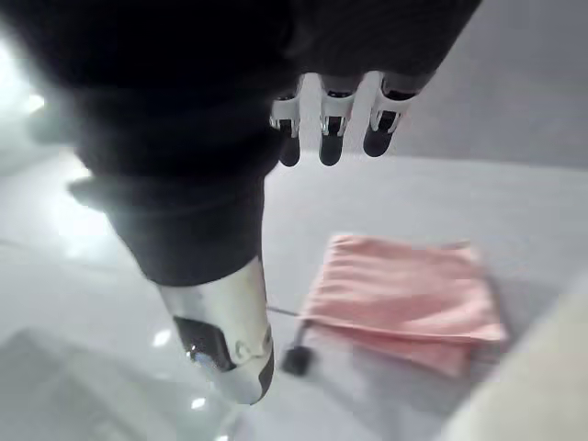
From the camera's point of view, which is nearer: the point at (149, 163) or the point at (320, 336)?
The point at (149, 163)

Along the viewing direction, how far away is the point at (130, 245)?
5.9 centimeters

Give the depth of the point at (261, 154) relative to the camera.
6.1 centimeters

Estimate depth: the point at (239, 257).
6.3 centimeters

does the camera sit more than 9 centimeters from the point at (202, 322)
No

Along the viewing direction, how far away is the point at (227, 367)?
7.2 centimeters

